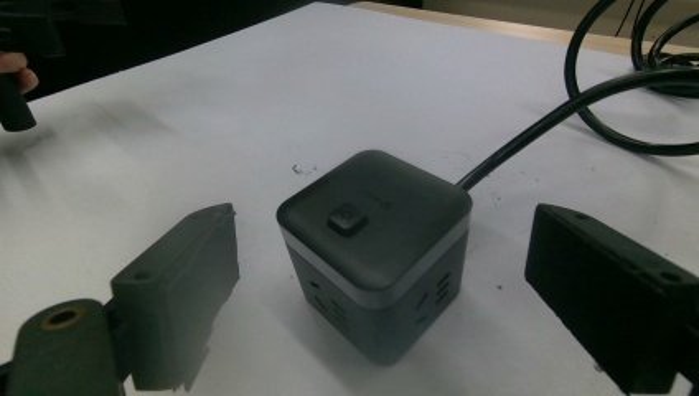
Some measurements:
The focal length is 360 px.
What is the depth value of the cube in cm? The cube has a depth from the camera of 12.4 centimetres.
Looking at this photo, is the surface at (220, 195) farther from the camera than the surface at (286, 20)? no
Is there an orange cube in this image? no
Quick one: depth of the surface at (53, 103) in cm? Looking through the camera, the surface at (53, 103) is about 40.8 centimetres away.
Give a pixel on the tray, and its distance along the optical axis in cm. This photo doesn't show any tray.
